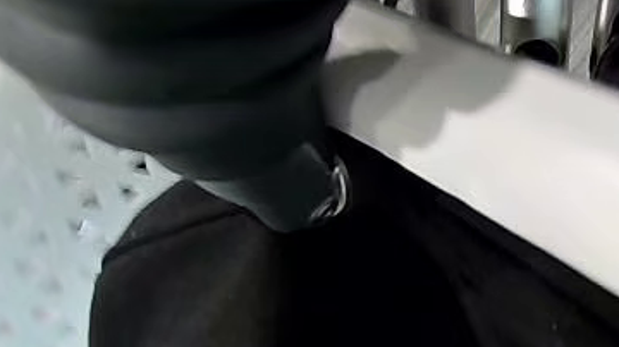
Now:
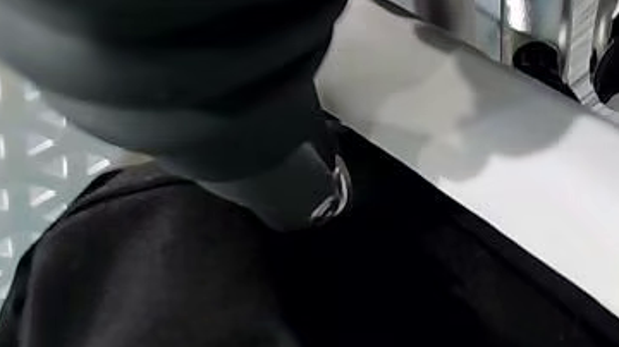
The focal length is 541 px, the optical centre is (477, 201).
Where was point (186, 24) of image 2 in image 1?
on the gripper
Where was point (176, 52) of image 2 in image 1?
on the gripper
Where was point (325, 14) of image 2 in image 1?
on the gripper
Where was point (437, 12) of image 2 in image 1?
on the gripper
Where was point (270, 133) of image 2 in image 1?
on the gripper
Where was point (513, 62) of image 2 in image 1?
on the gripper
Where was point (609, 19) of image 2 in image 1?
on the gripper
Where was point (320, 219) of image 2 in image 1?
on the gripper
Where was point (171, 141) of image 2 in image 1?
on the gripper
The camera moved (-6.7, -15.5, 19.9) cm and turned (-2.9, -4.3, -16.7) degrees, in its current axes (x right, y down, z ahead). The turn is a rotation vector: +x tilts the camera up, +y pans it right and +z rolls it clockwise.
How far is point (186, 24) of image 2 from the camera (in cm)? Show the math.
Same point in image 1: it moves with the camera, so can't triangulate
Depth by eye ≈ 7.0 cm
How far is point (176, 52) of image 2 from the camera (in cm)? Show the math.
Same point in image 1: it moves with the camera, so can't triangulate
Depth by eye ≈ 7.2 cm
